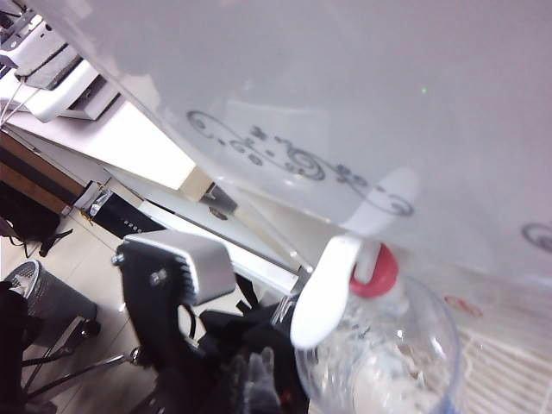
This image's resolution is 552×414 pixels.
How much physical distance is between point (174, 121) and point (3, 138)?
236.8cm

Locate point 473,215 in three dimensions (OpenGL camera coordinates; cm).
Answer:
(4.2, -0.2, -8.5)

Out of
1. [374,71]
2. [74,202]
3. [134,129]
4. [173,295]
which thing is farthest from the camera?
[74,202]

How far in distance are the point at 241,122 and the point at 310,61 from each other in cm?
4.6

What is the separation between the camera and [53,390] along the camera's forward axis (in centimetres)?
124.1

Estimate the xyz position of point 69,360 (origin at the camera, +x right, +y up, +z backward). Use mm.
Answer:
(-824, -601, -1534)

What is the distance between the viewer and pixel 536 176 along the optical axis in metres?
0.065

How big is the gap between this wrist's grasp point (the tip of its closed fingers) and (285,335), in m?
0.133

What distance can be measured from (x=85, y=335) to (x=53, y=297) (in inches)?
7.66

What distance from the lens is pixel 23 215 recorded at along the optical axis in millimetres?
2216

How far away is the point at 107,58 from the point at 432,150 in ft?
0.390

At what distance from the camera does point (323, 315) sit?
139 mm

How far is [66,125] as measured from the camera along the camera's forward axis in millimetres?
594

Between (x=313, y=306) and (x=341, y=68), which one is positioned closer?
(x=341, y=68)

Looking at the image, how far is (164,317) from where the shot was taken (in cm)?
16.5

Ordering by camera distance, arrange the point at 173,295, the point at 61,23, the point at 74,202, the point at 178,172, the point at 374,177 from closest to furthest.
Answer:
the point at 374,177 → the point at 61,23 → the point at 173,295 → the point at 178,172 → the point at 74,202

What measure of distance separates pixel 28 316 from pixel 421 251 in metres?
1.531

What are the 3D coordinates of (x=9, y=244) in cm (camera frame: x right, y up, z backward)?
(-171.9, -24.5, -248.9)

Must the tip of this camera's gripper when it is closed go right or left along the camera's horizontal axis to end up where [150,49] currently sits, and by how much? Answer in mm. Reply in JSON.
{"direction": "left", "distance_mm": 28}

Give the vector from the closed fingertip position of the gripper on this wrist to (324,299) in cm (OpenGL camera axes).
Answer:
(2.5, 0.3, -4.7)

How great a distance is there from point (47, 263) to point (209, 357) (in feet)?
7.345

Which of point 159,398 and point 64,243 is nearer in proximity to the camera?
point 159,398

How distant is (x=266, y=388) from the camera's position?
84 millimetres

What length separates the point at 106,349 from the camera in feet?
4.767

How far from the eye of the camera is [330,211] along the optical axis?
0.134 meters

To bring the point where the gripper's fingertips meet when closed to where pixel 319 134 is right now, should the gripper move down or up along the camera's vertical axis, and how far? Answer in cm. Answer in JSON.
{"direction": "up", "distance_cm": 5.5}
